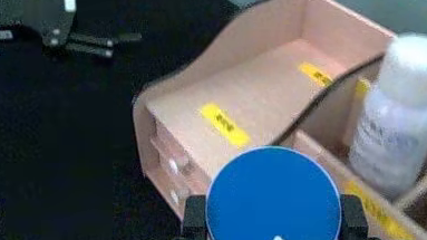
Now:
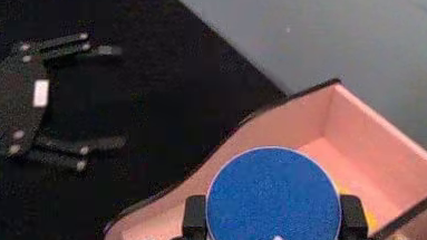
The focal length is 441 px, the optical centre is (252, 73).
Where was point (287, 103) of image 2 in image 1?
[268, 2]
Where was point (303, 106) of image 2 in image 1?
[283, 6]
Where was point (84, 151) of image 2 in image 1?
[109, 43]
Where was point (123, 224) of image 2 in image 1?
[146, 96]
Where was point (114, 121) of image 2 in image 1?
[120, 54]
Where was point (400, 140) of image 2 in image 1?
[361, 21]
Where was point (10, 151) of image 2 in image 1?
[52, 43]
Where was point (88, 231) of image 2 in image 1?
[110, 132]
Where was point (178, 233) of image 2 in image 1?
[190, 103]
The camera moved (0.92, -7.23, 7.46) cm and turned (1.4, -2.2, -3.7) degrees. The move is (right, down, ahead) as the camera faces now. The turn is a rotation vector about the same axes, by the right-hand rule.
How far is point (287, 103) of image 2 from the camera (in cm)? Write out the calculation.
Same point in image 1: (268, 2)
Lens distortion: small
Without the rotation = (268, 2) rotated by (-1.4, 2.2, 3.7) degrees = (289, 15)
Shift in y = 15 - 103 = -88 px
Pixels from centre = 15 - 73 = -58 px
Depth = (focal length * move down - pixels from centre * move ahead) / shift = (441 * (-7.23) - (-58) * 7.46) / (-88) = (-3188.43 - (-432.68)) / (-88) = -2755.75 / (-88) = 31.3 cm
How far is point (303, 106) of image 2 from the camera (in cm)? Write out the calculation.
Same point in image 1: (283, 6)
Lens distortion: small
Without the rotation = (283, 6) rotated by (-1.4, 2.2, 3.7) degrees = (304, 19)
Shift in y = 19 - 106 = -87 px
Pixels from centre = 19 - 73 = -54 px
Depth = (focal length * move down - pixels from centre * move ahead) / shift = (441 * (-7.23) - (-54) * 7.46) / (-87) = (-3188.43 - (-402.84)) / (-87) = -2785.59 / (-87) = 32.0 cm
